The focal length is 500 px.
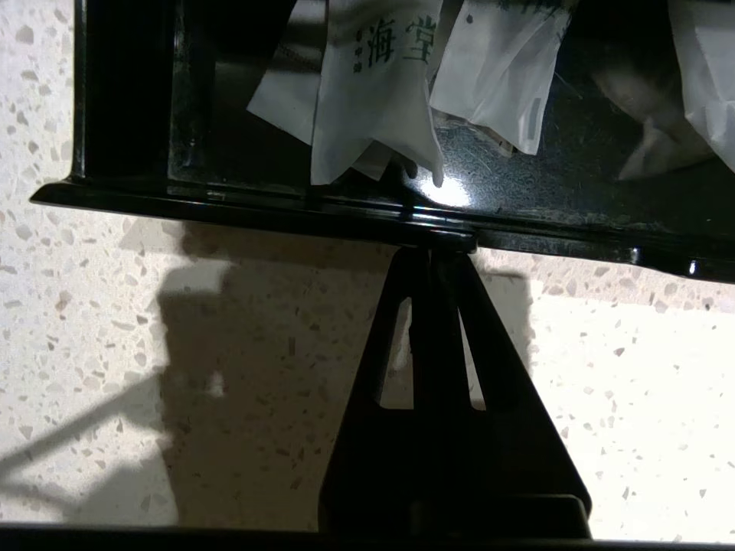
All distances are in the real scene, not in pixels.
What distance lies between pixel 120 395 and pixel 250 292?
5.4 centimetres

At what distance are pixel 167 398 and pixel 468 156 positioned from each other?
12.1 centimetres

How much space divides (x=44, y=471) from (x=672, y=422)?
8.37 inches

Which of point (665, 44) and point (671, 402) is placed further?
point (671, 402)

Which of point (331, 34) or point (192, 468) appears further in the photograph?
point (192, 468)

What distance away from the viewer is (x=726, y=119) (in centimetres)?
14.2

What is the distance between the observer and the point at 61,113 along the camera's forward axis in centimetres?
14.7

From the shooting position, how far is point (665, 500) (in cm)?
17.1

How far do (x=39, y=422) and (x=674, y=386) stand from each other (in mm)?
211

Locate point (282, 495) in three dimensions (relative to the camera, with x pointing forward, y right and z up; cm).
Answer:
(16.8, -2.9, -7.4)

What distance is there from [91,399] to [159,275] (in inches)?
1.86

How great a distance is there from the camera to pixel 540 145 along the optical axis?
0.148m

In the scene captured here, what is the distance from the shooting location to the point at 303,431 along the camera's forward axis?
0.164m

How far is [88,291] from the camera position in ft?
0.510

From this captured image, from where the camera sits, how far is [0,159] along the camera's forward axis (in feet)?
0.489

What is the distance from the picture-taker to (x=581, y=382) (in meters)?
0.164

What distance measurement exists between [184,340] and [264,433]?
4.0 centimetres

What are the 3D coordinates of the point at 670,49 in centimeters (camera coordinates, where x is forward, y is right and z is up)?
(14.2, 8.9, 6.7)

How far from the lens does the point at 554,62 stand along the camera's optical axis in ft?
0.462

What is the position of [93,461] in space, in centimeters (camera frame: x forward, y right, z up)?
(16.5, -9.0, -6.1)

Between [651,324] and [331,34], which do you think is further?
[651,324]
